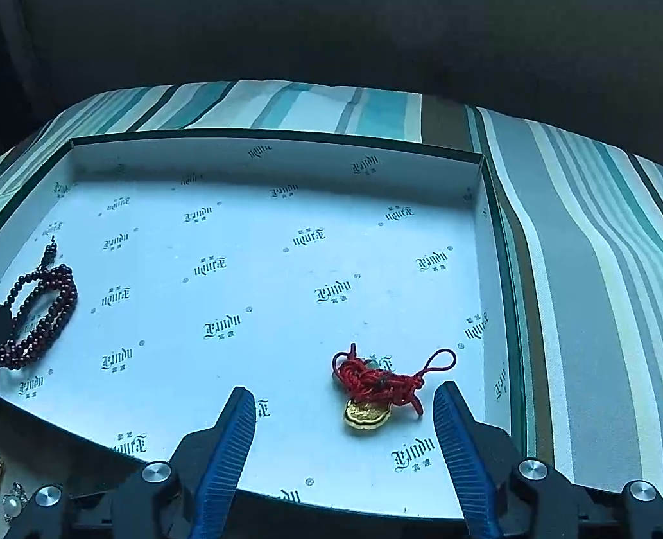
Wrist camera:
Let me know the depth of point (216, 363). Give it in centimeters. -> 17.7
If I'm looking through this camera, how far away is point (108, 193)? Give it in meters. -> 0.270
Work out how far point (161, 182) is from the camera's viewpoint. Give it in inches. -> 10.8
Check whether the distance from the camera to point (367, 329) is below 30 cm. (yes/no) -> yes
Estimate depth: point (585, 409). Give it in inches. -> 6.1
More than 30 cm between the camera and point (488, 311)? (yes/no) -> no
